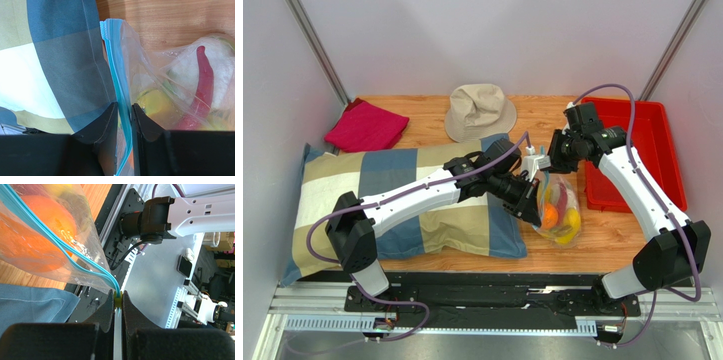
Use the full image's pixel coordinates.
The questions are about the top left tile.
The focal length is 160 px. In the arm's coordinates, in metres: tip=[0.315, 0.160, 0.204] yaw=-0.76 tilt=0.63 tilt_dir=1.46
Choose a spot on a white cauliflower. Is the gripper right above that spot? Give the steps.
White cauliflower: pixel (223, 69)
Going straight down, the gripper lands at: (163, 62)
Offset right in the image ≈ 0.100 m
Offset up in the image ≈ 0.000 m
Image right, in the arm's axes = (cos(yaw), sin(yaw)) = (cos(-0.76), sin(-0.76)) = (0.725, -0.689)
Image up, in the arm's axes = (-sin(yaw), cos(yaw)) = (0.689, 0.725)
Move = offset right × image right + offset up × image up = 0.100 × (0.725, -0.689) + 0.000 × (0.689, 0.725) = (0.072, -0.069) m
Goal = tip + move = (0.315, 0.160) + (0.072, -0.069) = (0.387, 0.091) m
Distance to move = √(0.072² + (-0.069)²) = 0.100 m
Lined up (within 0.02 m)? 0.100 ≥ 0.02, so no
